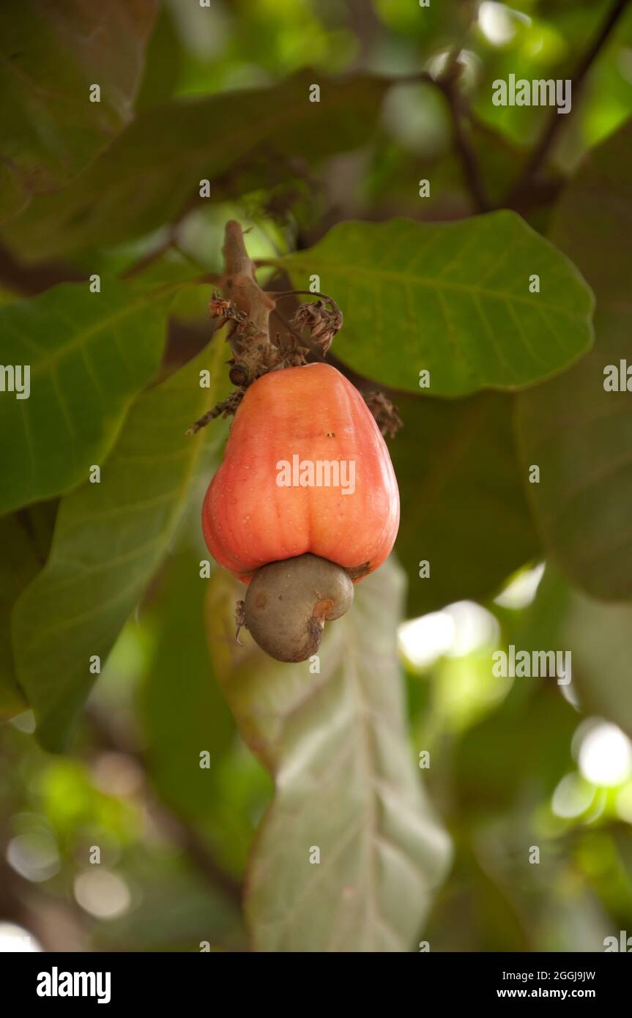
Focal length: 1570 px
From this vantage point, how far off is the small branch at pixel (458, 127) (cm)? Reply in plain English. 70.1 cm or so.
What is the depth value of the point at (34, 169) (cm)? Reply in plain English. 53.8 cm, roughly.
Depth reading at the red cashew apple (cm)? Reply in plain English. 43.0 cm.
